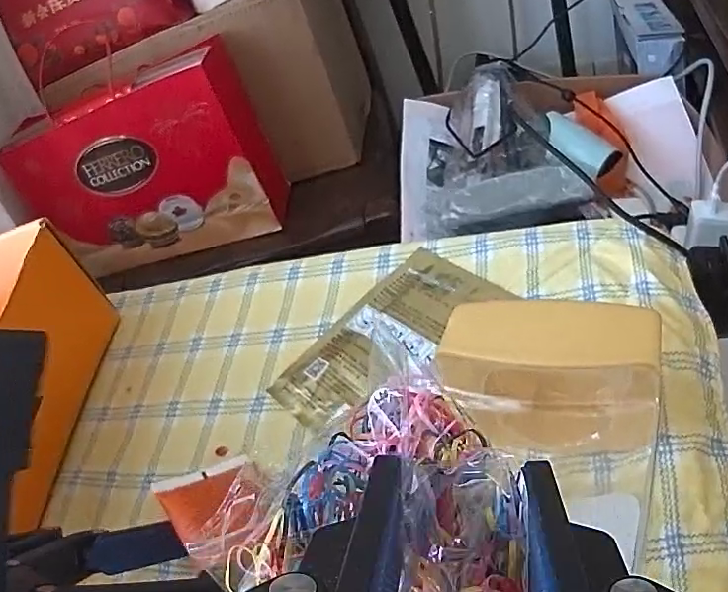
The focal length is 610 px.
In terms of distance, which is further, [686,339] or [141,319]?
[141,319]

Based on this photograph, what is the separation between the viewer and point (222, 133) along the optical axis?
2.142 ft

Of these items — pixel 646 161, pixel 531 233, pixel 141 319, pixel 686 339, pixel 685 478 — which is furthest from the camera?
pixel 646 161

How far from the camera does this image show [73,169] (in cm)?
68.4

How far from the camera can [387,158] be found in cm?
79.2

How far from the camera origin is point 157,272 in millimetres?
784

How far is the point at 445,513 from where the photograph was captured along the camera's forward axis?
0.380 feet

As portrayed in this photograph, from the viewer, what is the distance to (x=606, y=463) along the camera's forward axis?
0.234 meters

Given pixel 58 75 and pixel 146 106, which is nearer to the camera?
pixel 146 106

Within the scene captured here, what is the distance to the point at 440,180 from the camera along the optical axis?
2.115 ft

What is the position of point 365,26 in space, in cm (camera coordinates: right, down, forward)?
(-0.9, -44.6, 94.3)

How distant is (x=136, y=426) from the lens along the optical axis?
1.126 feet

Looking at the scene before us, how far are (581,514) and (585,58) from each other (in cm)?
97.0

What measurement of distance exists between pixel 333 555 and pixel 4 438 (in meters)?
0.106

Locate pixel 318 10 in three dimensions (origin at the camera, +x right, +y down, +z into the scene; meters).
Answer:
(-0.067, -0.354, 0.701)

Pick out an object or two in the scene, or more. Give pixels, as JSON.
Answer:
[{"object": "rubber-band bag", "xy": [456, 591]}]

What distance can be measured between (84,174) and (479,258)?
556mm

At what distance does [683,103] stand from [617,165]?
0.470 feet
